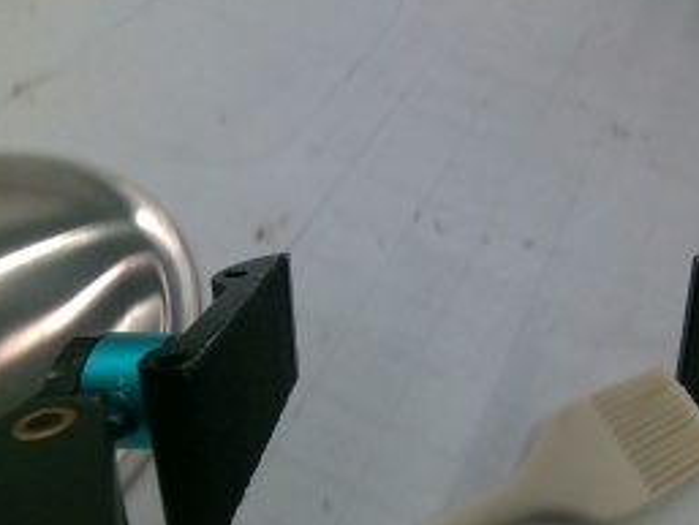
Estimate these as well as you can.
What's the camera depth reading for the small brush near 564,480?
(A) 4.1 inches
(B) 12.4 inches
(C) 8.6 inches
(D) 5.9 inches
(D)
Depth estimate for the spot at 599,439, please.
(A) 6.1 inches
(B) 3.4 inches
(A)
How much farther from the viewer is the spot at 28,379 than the spot at 121,344?
(A) 1.0 inches
(B) 1.8 inches
(C) 5.9 inches
(D) 3.3 inches
(D)
Tell me if the spot at 488,325 is farther away than the spot at 251,493.
(A) No
(B) Yes
(B)
quick q: the spot at 327,112 farther from cam than the spot at 564,360?
(A) Yes
(B) No
(A)
Any idea how far the small brush near 564,480 is from the spot at 327,112?
(A) 11.2 inches
(B) 6.3 inches
(B)
In the actual world, the spot at 488,325 is how far from the spot at 251,493?
(A) 3.2 inches
(B) 5.6 inches
(A)
